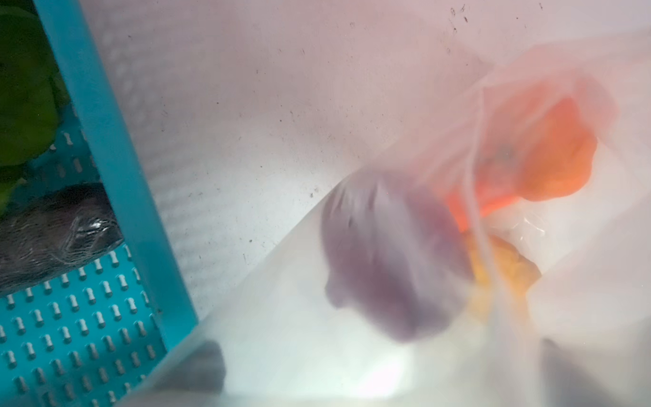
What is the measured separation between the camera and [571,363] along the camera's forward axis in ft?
0.955

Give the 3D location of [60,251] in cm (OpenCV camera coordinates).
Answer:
(-13.5, 2.2, 19.3)

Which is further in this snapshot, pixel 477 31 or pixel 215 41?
pixel 477 31

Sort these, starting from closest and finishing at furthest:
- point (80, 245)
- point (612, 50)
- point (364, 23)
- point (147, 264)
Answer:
1. point (147, 264)
2. point (80, 245)
3. point (364, 23)
4. point (612, 50)

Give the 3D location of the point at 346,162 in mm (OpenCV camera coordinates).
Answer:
(19, -32, 258)

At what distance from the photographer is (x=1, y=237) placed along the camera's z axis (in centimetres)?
19.0

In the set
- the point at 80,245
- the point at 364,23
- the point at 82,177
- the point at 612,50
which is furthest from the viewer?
the point at 612,50

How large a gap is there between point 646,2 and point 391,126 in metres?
0.375

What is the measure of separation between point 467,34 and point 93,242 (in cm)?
31.9

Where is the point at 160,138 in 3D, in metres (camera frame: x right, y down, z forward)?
(-0.111, -0.043, 0.239)

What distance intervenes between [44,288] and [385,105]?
0.839 feet

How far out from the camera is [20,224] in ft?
0.625

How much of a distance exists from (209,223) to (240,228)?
0.068 ft

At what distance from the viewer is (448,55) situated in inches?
10.79

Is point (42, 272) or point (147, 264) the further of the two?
point (42, 272)

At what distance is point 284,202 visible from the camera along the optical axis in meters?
0.251

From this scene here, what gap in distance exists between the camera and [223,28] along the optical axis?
246mm

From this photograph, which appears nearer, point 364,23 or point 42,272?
point 42,272

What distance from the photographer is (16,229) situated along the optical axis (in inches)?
7.49

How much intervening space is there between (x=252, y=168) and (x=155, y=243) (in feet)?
0.378

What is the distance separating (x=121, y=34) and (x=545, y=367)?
0.293 meters

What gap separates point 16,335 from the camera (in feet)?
0.742

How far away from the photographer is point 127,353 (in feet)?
0.769
